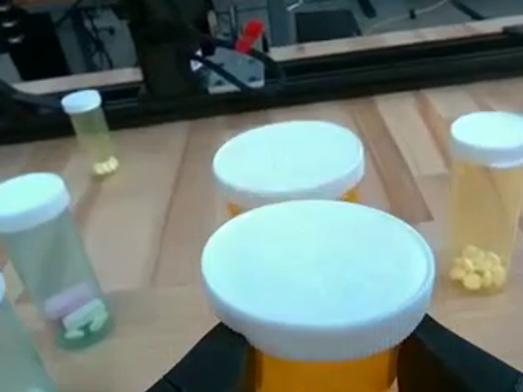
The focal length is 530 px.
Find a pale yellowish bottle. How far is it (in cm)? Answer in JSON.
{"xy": [81, 105], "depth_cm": 37.2}
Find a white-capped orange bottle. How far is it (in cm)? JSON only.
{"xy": [317, 266], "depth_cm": 10.0}
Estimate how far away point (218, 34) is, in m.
0.479
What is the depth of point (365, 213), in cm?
11.2
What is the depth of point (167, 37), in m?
0.443
